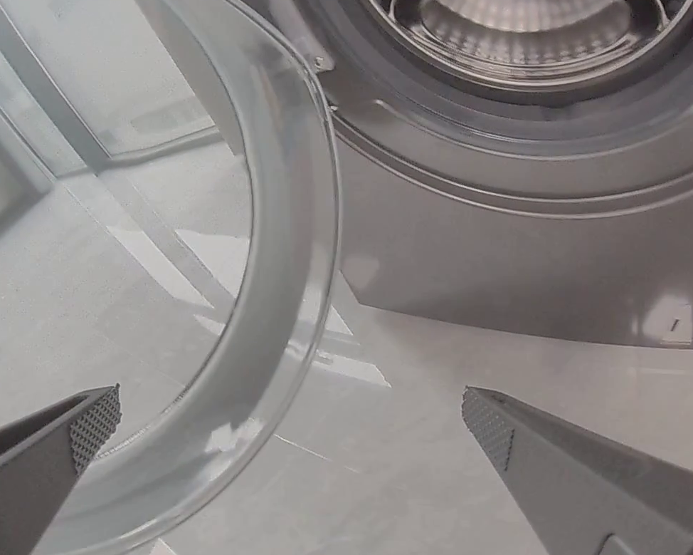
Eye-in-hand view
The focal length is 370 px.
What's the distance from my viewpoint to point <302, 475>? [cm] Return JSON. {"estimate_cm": 48.9}
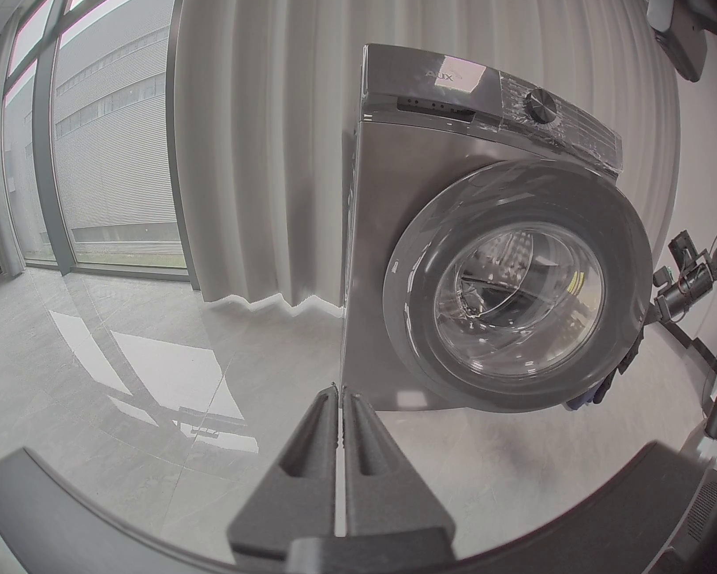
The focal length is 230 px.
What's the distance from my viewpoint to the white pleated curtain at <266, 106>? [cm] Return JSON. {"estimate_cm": 64.5}
